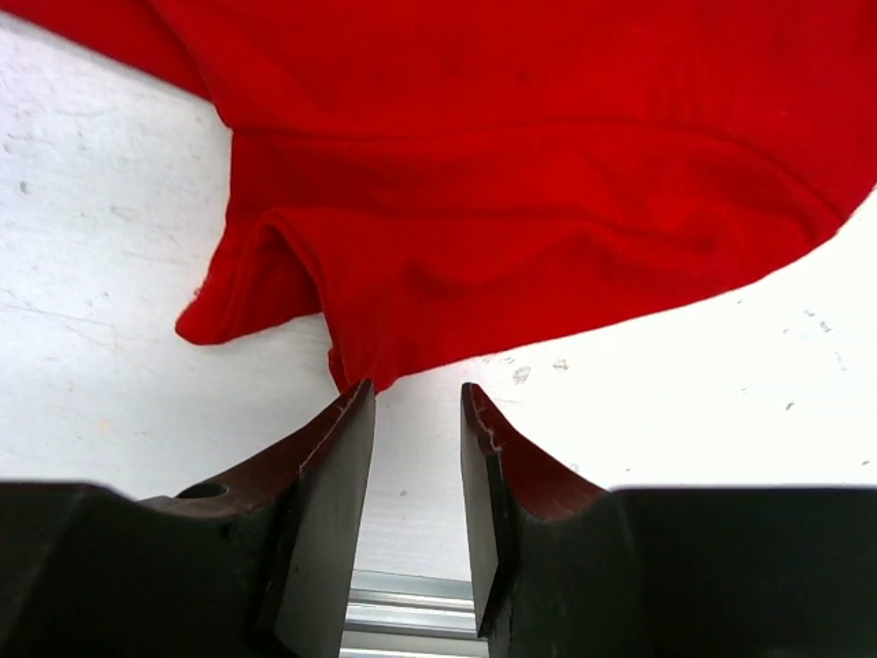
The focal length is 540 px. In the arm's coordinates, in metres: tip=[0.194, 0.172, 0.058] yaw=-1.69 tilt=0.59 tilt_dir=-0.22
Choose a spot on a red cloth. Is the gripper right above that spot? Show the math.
Red cloth: at (470, 177)
Going straight down, the gripper lands at: (414, 347)
Error right in the picture ≈ 0.019 m
Error up in the picture ≈ 0.058 m
Picture right, in the arm's axes = (cos(yaw), sin(yaw)) = (cos(-1.69), sin(-1.69)) = (-0.119, -0.993)
Picture up, in the arm's axes = (-sin(yaw), cos(yaw)) = (0.993, -0.119)
Move = error right × picture right + error up × picture up = 0.019 × (-0.119, -0.993) + 0.058 × (0.993, -0.119) = (0.055, -0.026) m
Target = tip + move = (0.194, 0.172) + (0.055, -0.026) = (0.249, 0.146) m
Length of the move = √(0.055² + (-0.026)²) = 0.061 m
Lined up (within 0.02 m)? 0.061 ≥ 0.02, so no
